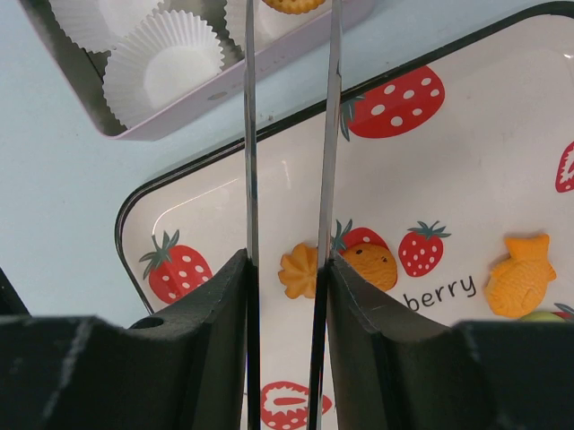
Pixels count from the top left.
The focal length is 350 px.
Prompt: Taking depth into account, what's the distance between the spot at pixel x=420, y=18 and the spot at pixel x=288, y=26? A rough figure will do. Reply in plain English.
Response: It's about 9 cm.

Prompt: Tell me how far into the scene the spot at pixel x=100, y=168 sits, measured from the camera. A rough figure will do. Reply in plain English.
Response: About 26 cm from the camera.

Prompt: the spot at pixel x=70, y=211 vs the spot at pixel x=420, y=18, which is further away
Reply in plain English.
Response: The spot at pixel x=70, y=211 lies farther out.

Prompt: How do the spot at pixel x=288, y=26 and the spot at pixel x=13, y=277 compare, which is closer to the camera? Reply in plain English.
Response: The spot at pixel x=288, y=26.

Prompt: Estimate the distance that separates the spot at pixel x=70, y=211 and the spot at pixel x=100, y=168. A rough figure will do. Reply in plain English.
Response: That's roughly 4 cm.

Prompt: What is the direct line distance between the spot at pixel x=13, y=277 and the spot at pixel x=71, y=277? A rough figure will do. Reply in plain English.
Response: Roughly 5 cm.

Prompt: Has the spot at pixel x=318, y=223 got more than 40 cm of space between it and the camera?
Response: No.

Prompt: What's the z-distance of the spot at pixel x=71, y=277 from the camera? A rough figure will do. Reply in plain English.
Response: I'd say 28 cm.

